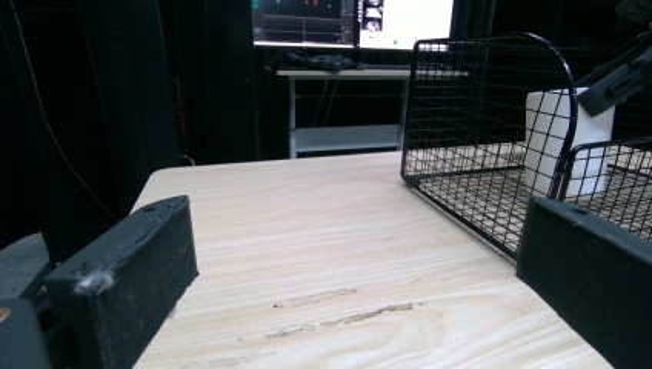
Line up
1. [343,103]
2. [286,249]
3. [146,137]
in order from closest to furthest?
1. [286,249]
2. [146,137]
3. [343,103]

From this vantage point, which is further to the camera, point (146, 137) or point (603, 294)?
point (146, 137)

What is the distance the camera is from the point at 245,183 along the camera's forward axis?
0.424 meters

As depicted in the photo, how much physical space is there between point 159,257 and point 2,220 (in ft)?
6.086

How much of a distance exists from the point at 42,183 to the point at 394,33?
1.932m

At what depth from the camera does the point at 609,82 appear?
276 millimetres

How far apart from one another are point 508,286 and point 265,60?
6.177 ft

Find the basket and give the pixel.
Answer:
(483, 116)

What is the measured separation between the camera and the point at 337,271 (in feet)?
0.839

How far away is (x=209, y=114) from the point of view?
172.5 cm

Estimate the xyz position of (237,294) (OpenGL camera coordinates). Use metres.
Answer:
(-0.061, -0.076, -0.229)

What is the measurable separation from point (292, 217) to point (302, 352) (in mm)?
171

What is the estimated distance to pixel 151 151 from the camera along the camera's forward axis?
4.384ft

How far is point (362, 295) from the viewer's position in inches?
8.97

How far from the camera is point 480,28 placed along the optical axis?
2.139m

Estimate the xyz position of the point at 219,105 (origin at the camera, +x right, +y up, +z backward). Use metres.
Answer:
(-0.552, 0.410, -1.719)

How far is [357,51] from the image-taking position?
2.042 metres

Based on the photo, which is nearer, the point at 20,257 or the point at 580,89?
the point at 580,89
